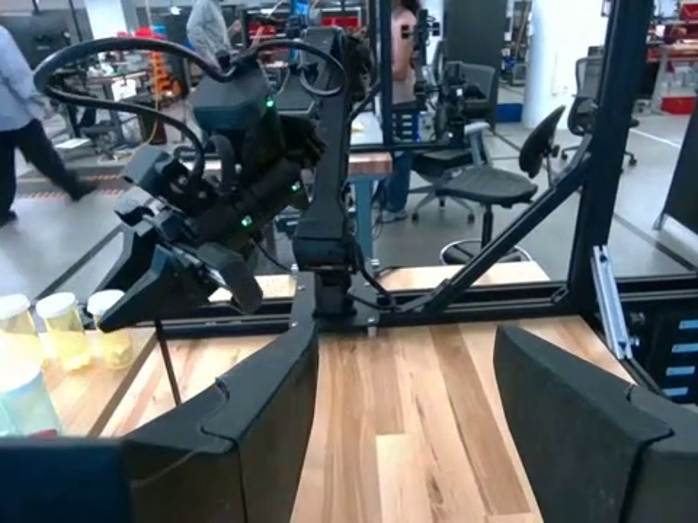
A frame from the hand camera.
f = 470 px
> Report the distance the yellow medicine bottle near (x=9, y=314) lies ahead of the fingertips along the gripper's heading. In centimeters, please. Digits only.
22
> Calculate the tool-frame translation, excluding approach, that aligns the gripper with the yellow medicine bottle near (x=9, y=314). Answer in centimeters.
left: 29, then down: 10
